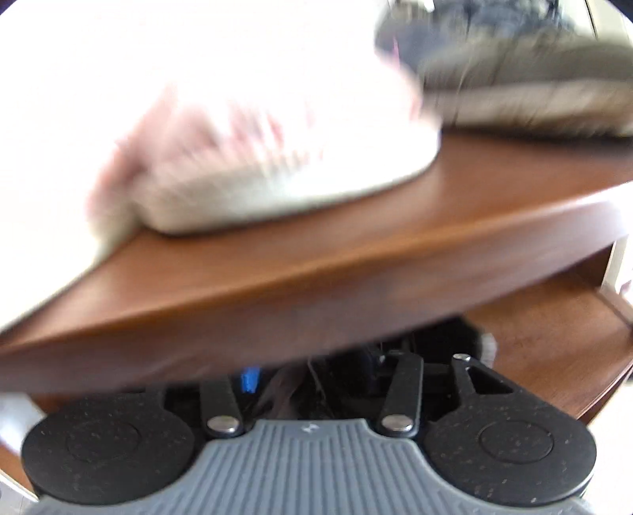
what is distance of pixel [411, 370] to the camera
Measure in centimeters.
7.8
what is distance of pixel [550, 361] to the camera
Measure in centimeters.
24.1
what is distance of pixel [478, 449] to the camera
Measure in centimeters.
4.4
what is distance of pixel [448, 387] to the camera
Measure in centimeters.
7.2
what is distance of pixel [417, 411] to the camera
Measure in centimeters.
6.0
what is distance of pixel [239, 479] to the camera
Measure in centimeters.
4.1
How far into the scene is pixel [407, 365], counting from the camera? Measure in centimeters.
8.2
